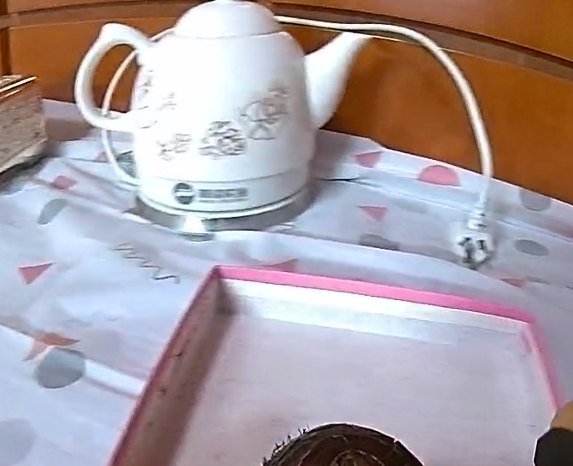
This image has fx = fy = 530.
How much is the distance from the pink-rimmed tray near (210, 313) to point (181, 252)? 86 mm.
Where in the image can you see the white kettle? (223, 108)
